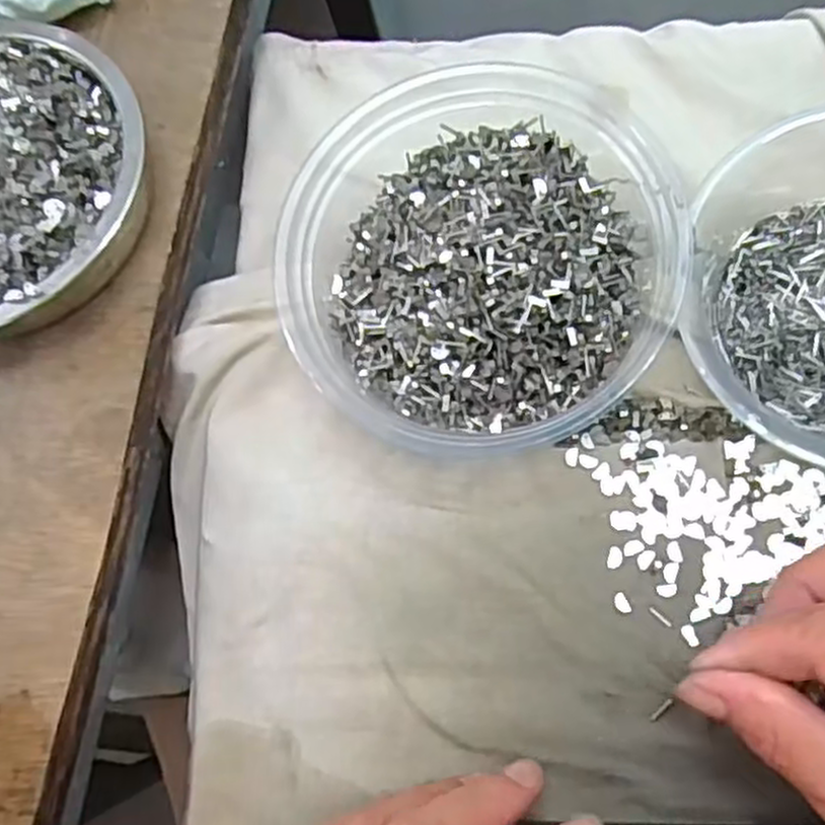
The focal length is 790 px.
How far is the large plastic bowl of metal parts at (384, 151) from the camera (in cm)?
27.6
